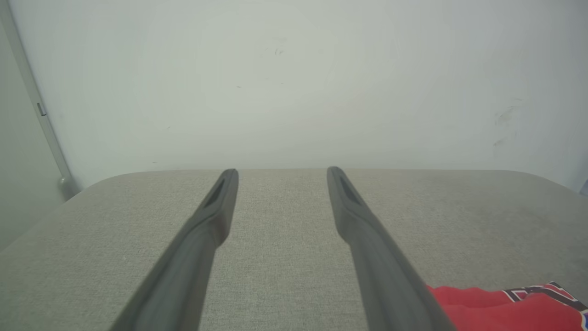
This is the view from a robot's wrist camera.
Query: How far away from the viewer does the surface at (432,60) sit?
Result: 61.5 cm
Query: What's the depth to the surface at (521,221)?
Result: 35.3 cm
Query: What's the distance from my viewpoint to the surface at (76,92)?
Result: 58.6 cm
Query: What depth does the camera see the surface at (233,260) at?
Result: 26.9 cm
Query: Give the 3D distance separating the surface at (76,92) and the surface at (521,221).
Result: 103.5 cm
Query: How far does the camera sit from the surface at (256,62)?
Result: 58.7 cm
Query: I'm wondering how far the surface at (321,289) is from the surface at (256,62).
Result: 53.8 cm
Query: From where this photo was taken, how far away is the surface at (321,289)?
Result: 24.0 cm
